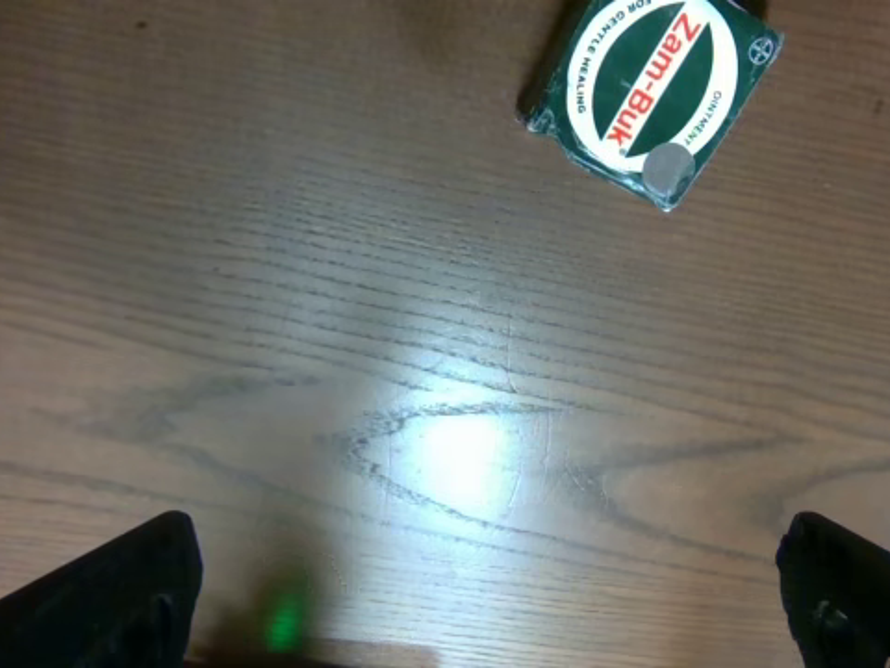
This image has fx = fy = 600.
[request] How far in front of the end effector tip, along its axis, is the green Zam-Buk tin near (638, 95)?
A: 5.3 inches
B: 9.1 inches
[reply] A: 5.3 inches
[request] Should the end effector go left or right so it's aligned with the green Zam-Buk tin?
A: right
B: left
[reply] A: right
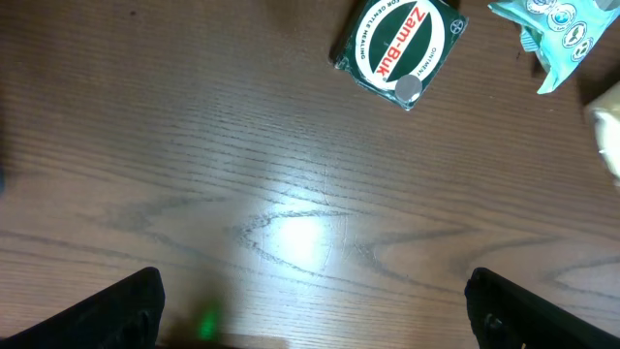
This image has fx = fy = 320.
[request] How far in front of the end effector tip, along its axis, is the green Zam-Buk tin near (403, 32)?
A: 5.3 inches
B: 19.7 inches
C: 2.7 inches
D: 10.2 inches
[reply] A: 5.3 inches
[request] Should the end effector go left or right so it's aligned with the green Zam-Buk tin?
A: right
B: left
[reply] A: right
